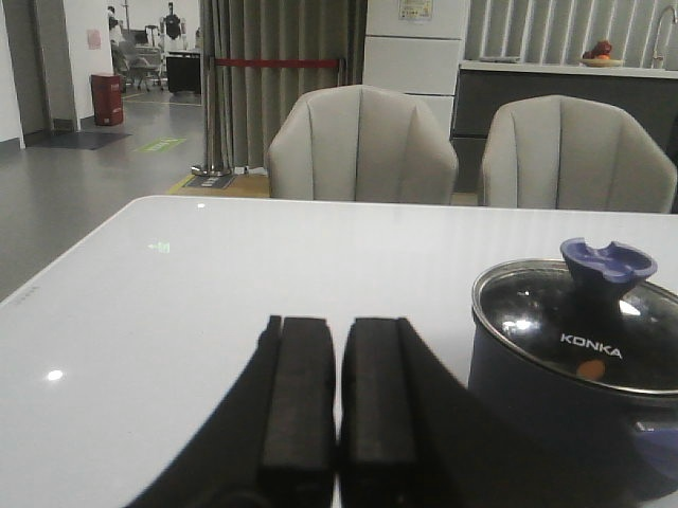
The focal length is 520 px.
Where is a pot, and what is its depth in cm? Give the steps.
Position in the image: (575, 360)
Edge pixels: (573, 239), (573, 457)
Apparent size = 457 - 239 = 218 px
True size ≈ 14.4 cm
Distance from the camera = focal length · true size / apparent size = 520 · 14.4 / 218 = 34.3 cm
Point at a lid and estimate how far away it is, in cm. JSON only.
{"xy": [594, 328], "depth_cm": 33.9}
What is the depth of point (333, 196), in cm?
141.7
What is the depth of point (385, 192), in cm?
141.0
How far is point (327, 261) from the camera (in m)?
0.68
